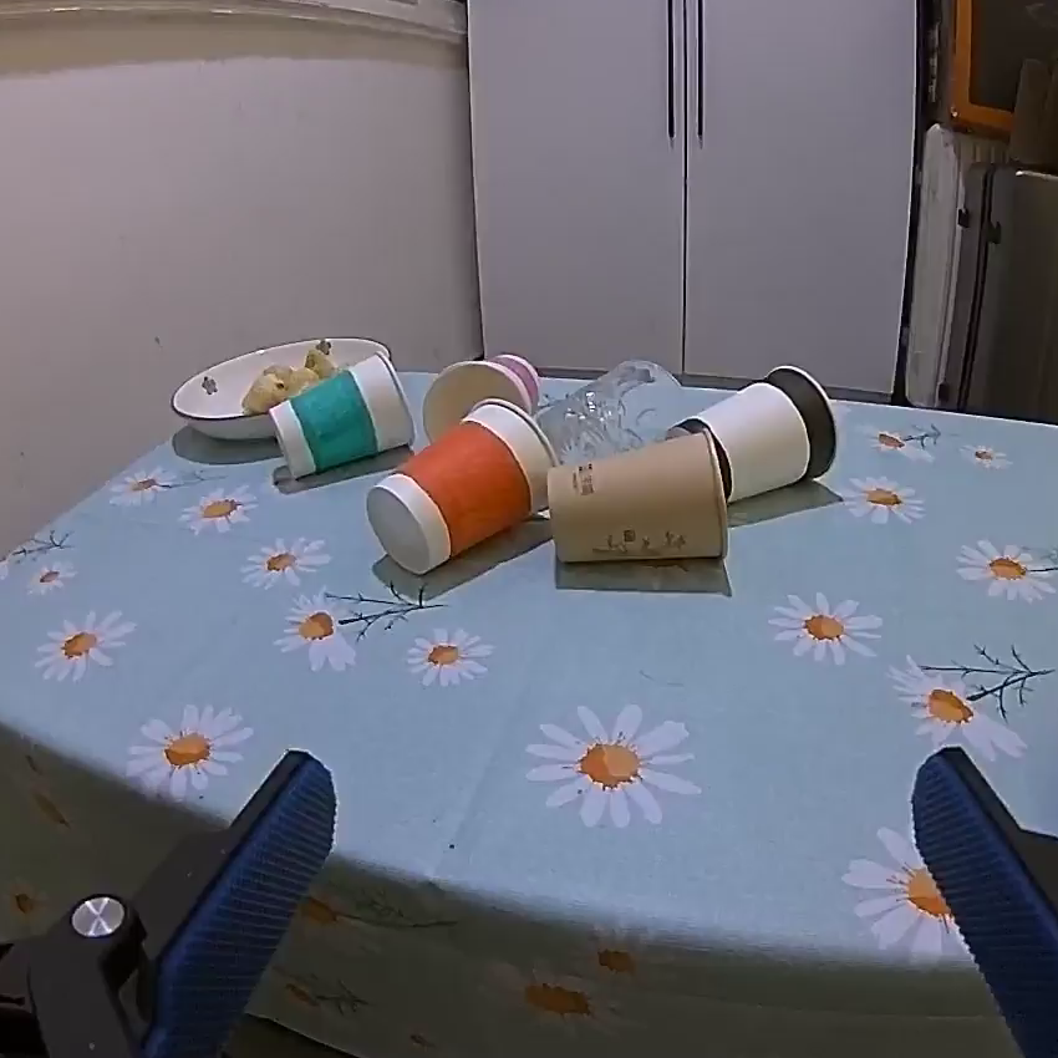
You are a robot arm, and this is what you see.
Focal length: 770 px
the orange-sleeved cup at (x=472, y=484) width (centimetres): 6.2
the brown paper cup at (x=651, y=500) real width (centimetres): 5.6
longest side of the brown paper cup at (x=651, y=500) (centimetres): 8.9
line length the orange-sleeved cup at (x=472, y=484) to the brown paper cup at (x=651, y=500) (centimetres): 9.6
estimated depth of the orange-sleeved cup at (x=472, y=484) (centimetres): 40.0
